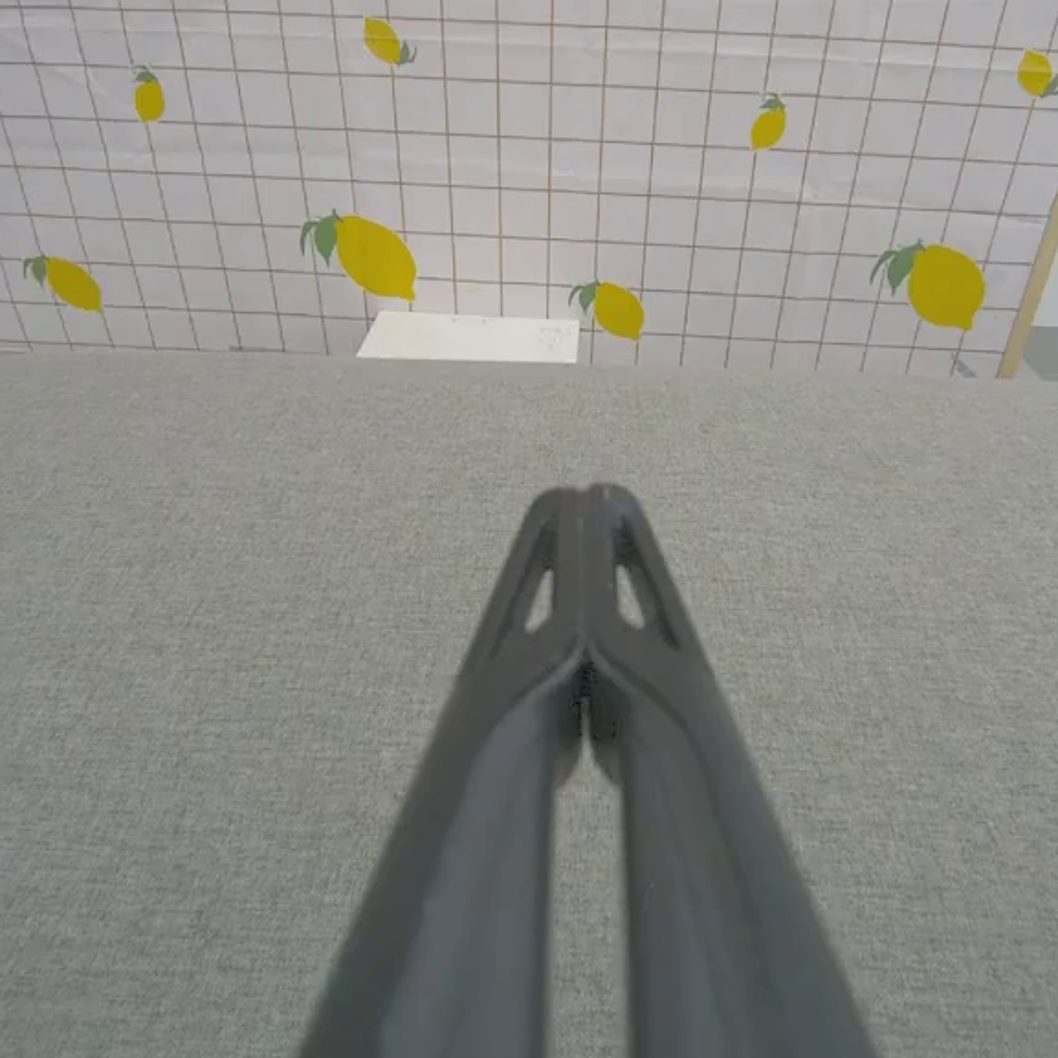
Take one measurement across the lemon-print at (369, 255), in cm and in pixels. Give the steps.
Actual size: about 12.0 cm
Edge pixels: (316, 218), (413, 285)
Apparent size = sqrt((413 - 316)^2 + (285 - 218)^2) = 118 px
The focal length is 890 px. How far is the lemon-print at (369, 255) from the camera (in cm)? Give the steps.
Distance from the camera = focal length * actual size / apparent size = 890 * 12.0 / 118 = 90.5 cm
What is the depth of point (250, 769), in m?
0.245
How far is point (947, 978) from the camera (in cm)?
19.9
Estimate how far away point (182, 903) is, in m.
0.214
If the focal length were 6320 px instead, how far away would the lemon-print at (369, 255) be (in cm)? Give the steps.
Distance from the camera = focal length * actual size / apparent size = 6320 * 12.0 / 118 = 642.7 cm
